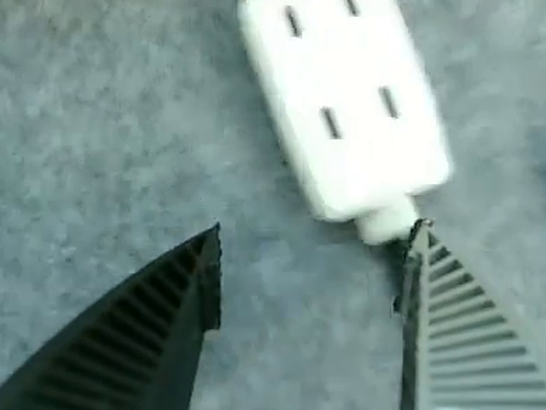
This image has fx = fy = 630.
Who's closer to the camera, the spot at (x=496, y=156) or the spot at (x=133, y=290)?
Answer:
That's the spot at (x=133, y=290).
What's the camera depth reading for the white outlet block at (x=341, y=103)?
Answer:
The camera is 121 millimeters from the white outlet block at (x=341, y=103).
Which sits in front relative to the camera, the spot at (x=248, y=126) or the spot at (x=481, y=325)?
Answer:
That's the spot at (x=481, y=325).
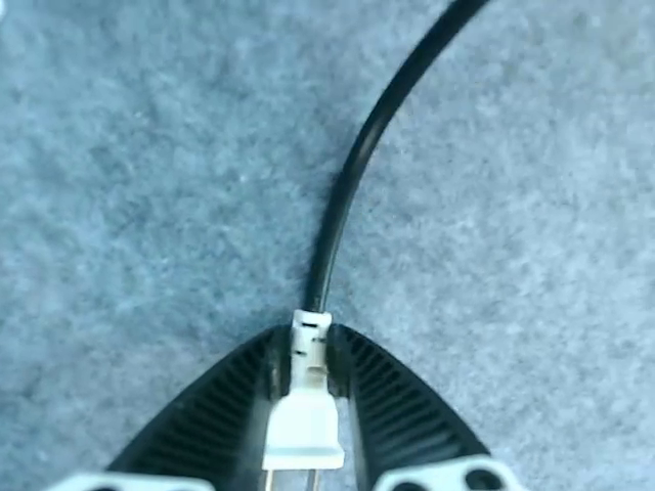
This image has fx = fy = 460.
Who's closer to the camera, the spot at (x=531, y=353) or the white two-prong plug at (x=303, y=415)?
Answer:
That's the white two-prong plug at (x=303, y=415).
What's the camera depth reading for the spot at (x=296, y=329)?
Answer:
The camera is 117 millimeters from the spot at (x=296, y=329).
Which sits in front relative to the camera, the spot at (x=426, y=84) or the spot at (x=628, y=165)?
Answer:
That's the spot at (x=426, y=84).
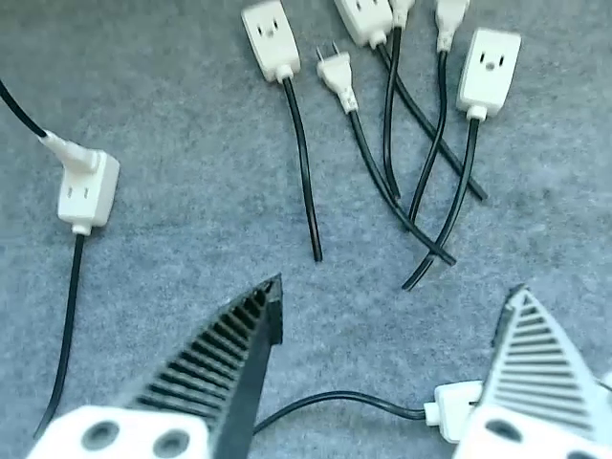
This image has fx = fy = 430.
Who's closer to the camera, the spot at (x=196, y=246) or the spot at (x=549, y=340)?
Answer:
That's the spot at (x=549, y=340).
What's the camera depth reading for the socket at (x=86, y=191)?
Answer:
The camera is 291 millimeters from the socket at (x=86, y=191).
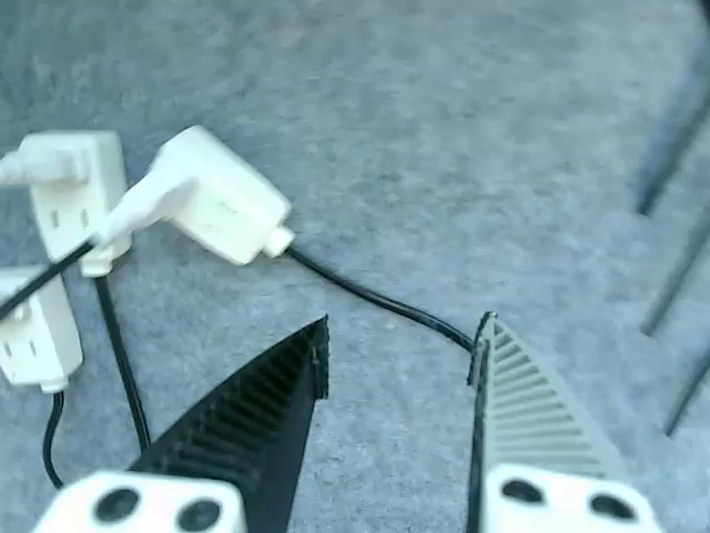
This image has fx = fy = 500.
Who's closer to the camera, the spot at (x=138, y=47) or the spot at (x=188, y=290)?
Answer:
That's the spot at (x=138, y=47).
What's the camera depth reading for the spot at (x=498, y=191)?
Answer:
The camera is 192 millimeters from the spot at (x=498, y=191).
